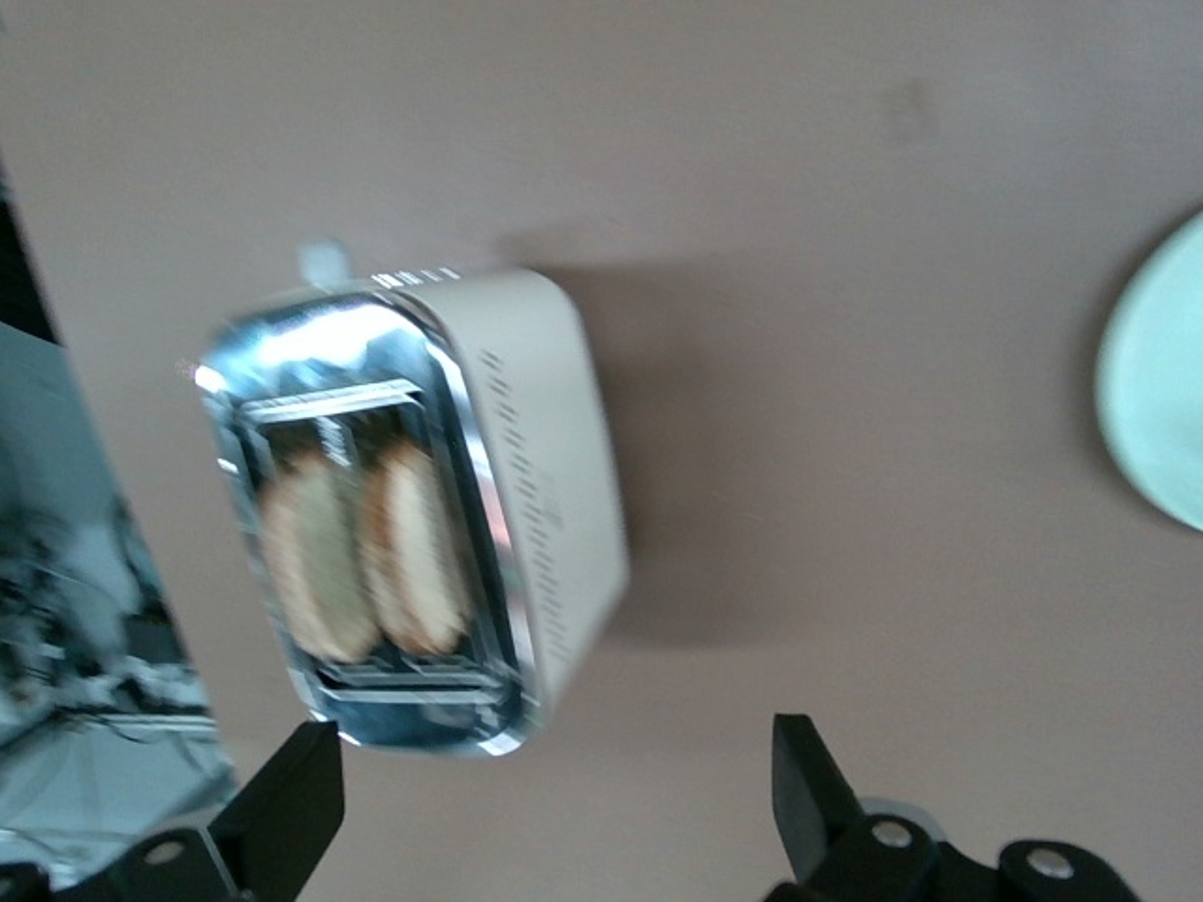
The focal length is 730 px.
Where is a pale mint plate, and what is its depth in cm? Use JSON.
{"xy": [1151, 356], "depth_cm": 39.0}
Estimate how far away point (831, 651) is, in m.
0.506
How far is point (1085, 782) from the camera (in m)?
0.480
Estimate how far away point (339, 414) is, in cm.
34.4
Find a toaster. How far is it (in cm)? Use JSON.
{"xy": [416, 459], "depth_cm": 34.1}
